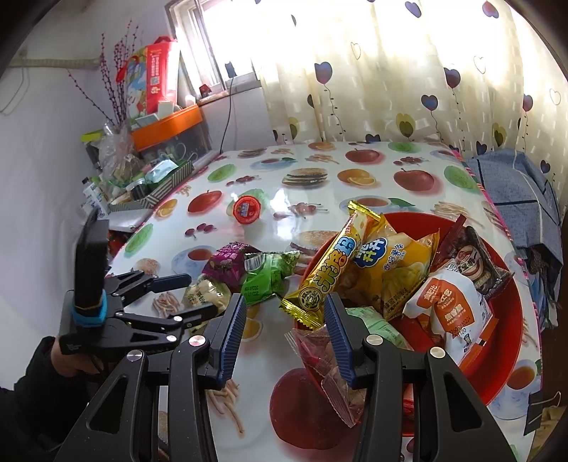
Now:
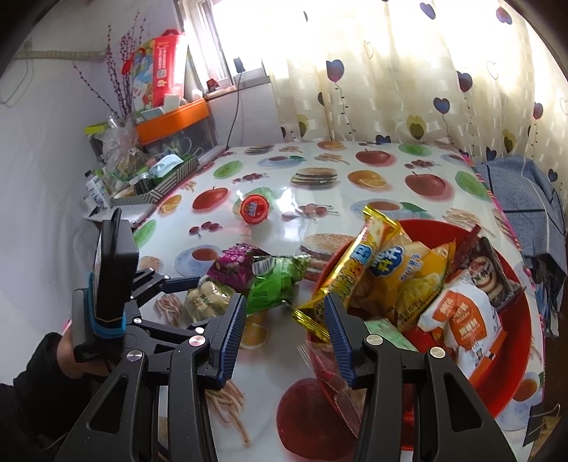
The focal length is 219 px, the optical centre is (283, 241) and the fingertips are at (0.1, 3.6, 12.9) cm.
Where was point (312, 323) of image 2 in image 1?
[299, 312]
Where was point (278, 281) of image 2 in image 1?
[268, 276]
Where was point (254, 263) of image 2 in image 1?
[246, 260]
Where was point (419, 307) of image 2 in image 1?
[404, 295]
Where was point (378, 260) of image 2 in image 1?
[363, 252]
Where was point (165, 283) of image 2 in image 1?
[154, 281]
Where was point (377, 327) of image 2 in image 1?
[360, 313]
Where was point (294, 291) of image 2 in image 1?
[284, 285]
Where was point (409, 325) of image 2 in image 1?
[395, 313]
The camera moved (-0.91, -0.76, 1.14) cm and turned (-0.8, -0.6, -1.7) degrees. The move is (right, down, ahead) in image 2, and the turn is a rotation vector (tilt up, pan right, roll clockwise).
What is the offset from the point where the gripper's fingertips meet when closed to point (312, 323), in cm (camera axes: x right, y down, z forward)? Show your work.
Same point in image 1: (299, 312)
Lens distortion: too large to triangulate
Depth: about 15.0 cm
Right of the camera: about 2.1 cm
Down from the camera: about 5.9 cm
Offset = (right, down, depth) - fingertips = (2.1, 5.9, 15.0) - (0.1, 3.6, 12.9) = (2.0, 2.3, 2.1) cm
Would the fingertips close on that exact spot? no
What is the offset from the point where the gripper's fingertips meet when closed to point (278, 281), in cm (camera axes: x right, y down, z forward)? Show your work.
Same point in image 1: (268, 276)
Lens distortion: small
Corrected for the turn = (268, 276) rotated by (0.8, 0.6, 1.7) degrees = (269, 272)
Shift in x = 269 - 278 = -9 px, too small to triangulate
Depth: about 20.8 cm
Right of the camera = (x - centre x) * depth / focal length = (278 - 283) * 20.8 / 219 = -0.5 cm
Down from the camera = (y - centre y) * depth / focal length = (281 - 241) * 20.8 / 219 = 3.8 cm
Offset = (right, down, depth) - fingertips = (-0.5, 3.8, 20.8) - (0.1, 3.6, 12.9) = (-0.6, 0.2, 7.9) cm
Would the fingertips close on that exact spot? no
